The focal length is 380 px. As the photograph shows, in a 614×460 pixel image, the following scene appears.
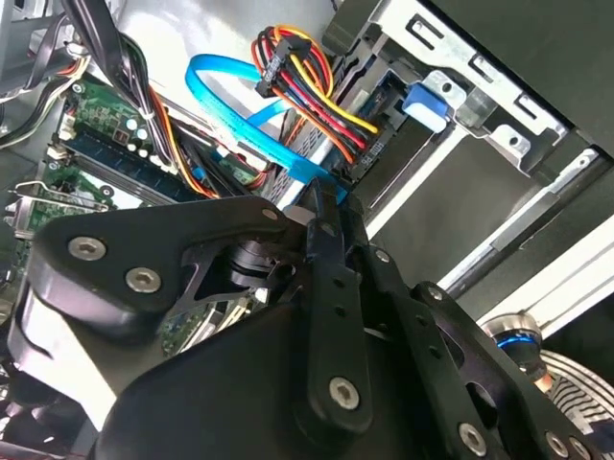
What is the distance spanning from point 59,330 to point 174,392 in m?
0.025

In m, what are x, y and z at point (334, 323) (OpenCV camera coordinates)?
(0.006, 0.019, 0.077)

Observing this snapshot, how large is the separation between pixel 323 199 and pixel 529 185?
8.9 cm

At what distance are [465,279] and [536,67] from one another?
9.0cm

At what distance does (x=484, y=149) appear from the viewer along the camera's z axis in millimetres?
217

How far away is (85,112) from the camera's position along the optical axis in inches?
11.10

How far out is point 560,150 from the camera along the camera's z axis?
0.137 meters

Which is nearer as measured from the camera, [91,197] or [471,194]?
[471,194]

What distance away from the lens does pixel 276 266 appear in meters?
0.109

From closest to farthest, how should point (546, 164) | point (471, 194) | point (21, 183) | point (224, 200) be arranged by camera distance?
point (224, 200), point (546, 164), point (471, 194), point (21, 183)

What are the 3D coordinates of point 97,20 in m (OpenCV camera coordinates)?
(-0.086, -0.086, 0.156)

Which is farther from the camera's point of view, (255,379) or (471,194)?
(471,194)

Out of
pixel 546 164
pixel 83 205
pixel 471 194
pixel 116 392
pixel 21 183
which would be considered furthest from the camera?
pixel 83 205

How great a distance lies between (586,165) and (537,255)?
0.129 ft

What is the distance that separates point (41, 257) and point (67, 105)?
0.868 ft

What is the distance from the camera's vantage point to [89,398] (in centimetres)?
6.5

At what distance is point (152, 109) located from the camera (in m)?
0.223

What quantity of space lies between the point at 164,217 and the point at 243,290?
0.105 ft

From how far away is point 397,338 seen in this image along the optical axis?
0.089m

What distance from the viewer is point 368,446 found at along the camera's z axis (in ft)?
0.211

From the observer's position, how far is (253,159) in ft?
1.015

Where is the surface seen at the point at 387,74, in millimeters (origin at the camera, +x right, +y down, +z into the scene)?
(32, -59, 146)

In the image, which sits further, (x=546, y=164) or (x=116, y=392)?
(x=546, y=164)
